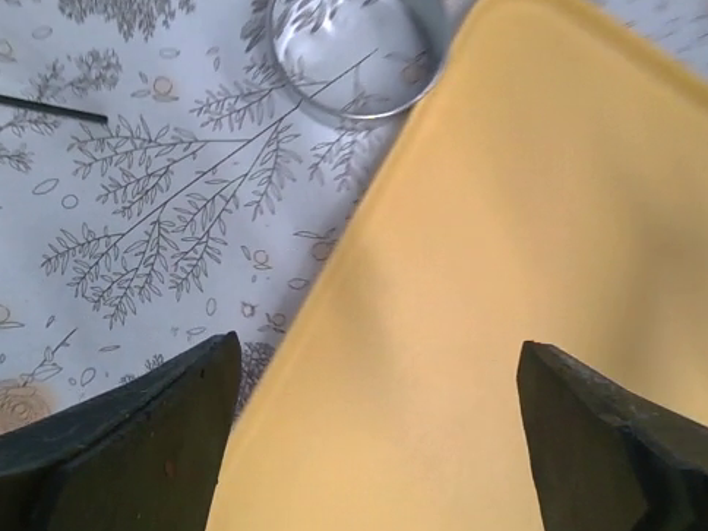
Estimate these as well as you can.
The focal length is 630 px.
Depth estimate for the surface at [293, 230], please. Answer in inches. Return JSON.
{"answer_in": 10.9}
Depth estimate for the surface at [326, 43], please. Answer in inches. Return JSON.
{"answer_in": 10.9}
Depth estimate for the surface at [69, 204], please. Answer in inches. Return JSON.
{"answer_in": 10.6}
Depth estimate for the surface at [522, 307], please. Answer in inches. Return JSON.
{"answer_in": 11.3}
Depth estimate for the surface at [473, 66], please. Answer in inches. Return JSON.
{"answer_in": 11.1}
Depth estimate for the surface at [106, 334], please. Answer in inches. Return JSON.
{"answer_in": 10.7}
